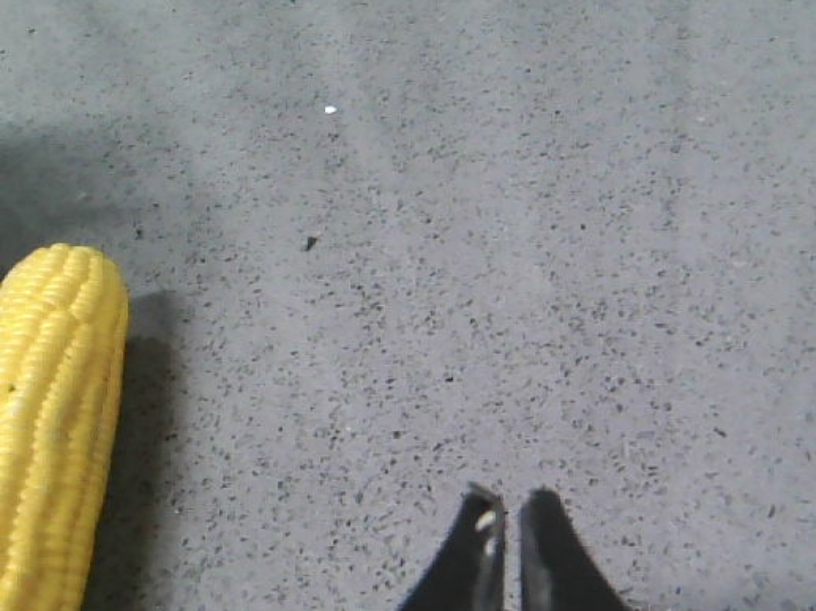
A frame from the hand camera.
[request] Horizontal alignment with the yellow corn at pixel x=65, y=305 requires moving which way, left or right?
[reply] left
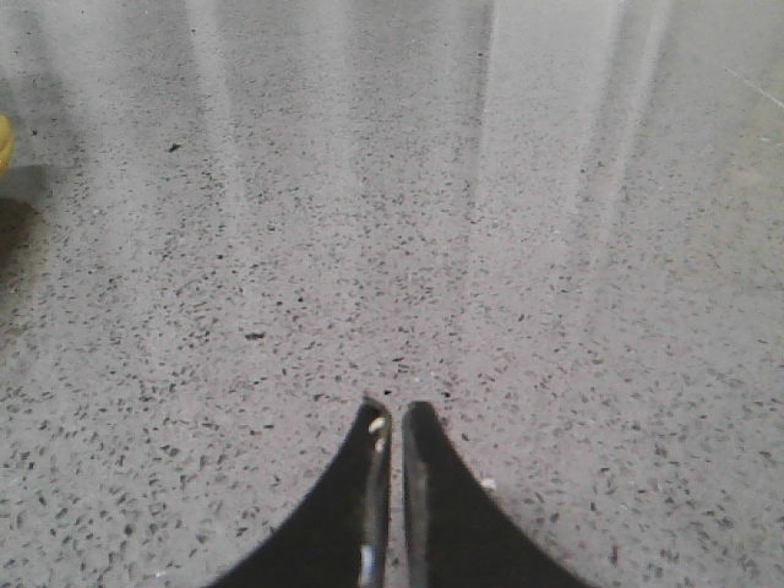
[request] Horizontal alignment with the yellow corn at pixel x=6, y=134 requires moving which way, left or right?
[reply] left
